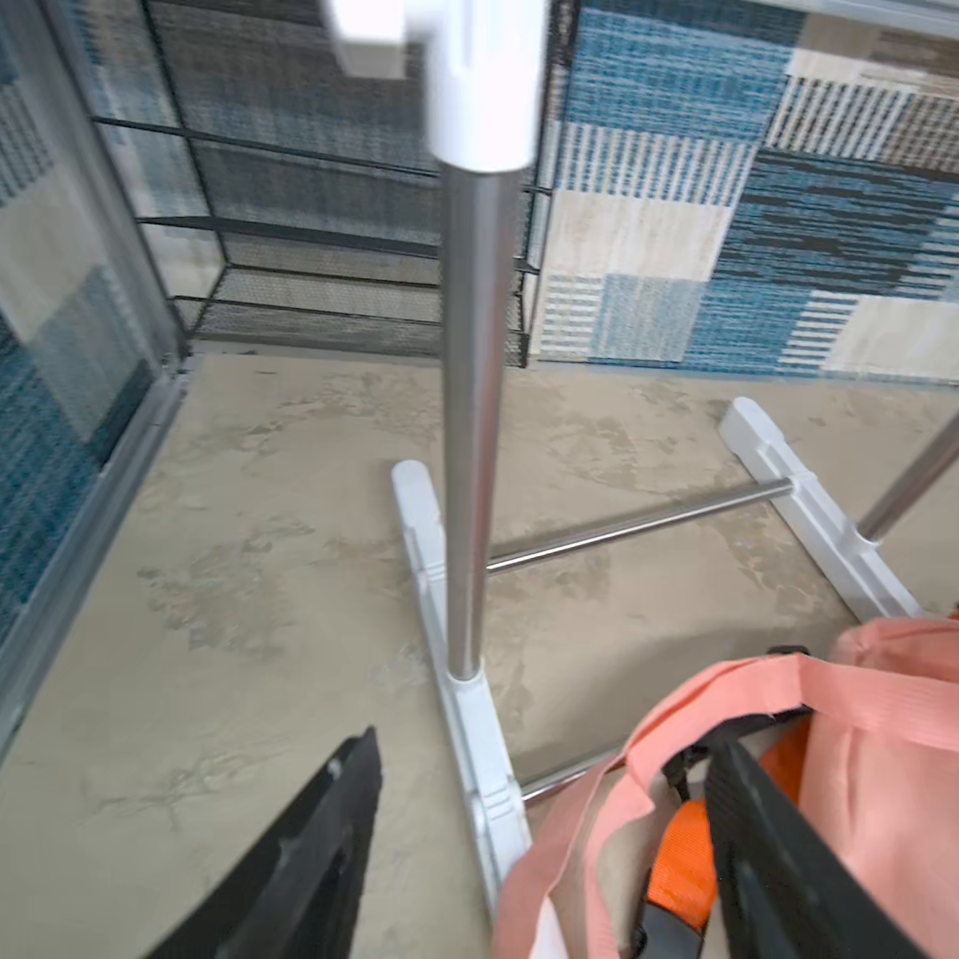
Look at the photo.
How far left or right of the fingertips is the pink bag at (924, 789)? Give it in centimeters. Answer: 22.3 right
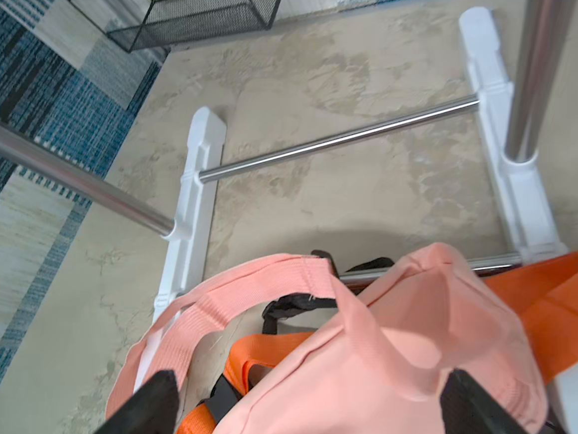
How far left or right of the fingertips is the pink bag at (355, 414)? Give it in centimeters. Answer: 3.1 right
